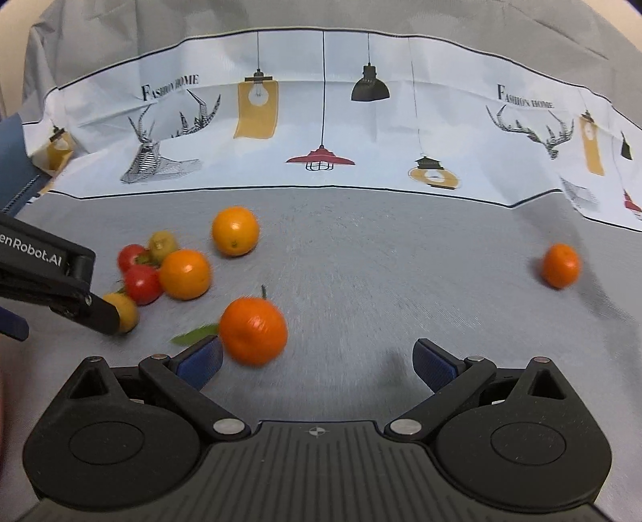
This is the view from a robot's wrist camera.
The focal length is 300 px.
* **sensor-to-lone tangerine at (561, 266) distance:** 19.4 cm
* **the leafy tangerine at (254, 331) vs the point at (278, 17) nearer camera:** the leafy tangerine at (254, 331)
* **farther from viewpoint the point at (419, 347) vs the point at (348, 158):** the point at (348, 158)
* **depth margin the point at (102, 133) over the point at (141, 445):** 34.8 cm
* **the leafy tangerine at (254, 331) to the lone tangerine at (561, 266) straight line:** 24.5 cm
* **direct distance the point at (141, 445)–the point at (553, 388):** 10.9 cm
